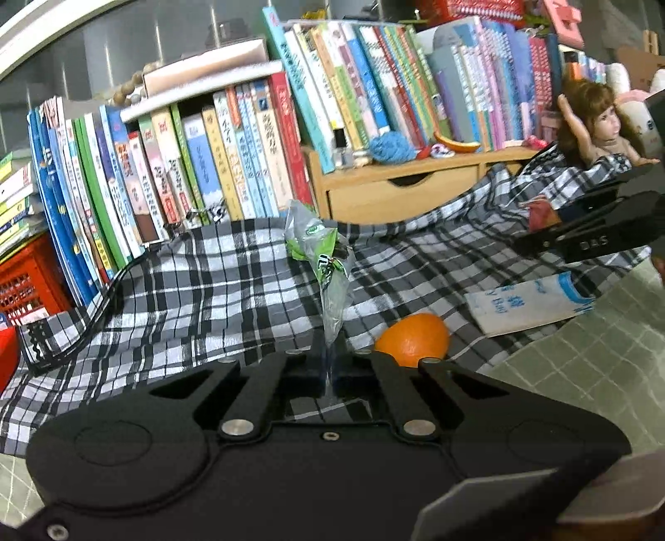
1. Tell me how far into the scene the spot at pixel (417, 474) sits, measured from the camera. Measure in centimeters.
4.5 centimeters.
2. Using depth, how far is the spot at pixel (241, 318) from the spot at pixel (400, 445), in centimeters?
25.9 centimeters.
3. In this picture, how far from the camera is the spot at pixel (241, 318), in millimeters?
292 millimeters.
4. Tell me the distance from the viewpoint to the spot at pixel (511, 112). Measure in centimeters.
42.7 centimeters.
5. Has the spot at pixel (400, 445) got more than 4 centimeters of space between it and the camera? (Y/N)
Y.
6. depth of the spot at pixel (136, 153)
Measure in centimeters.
30.4 centimeters.
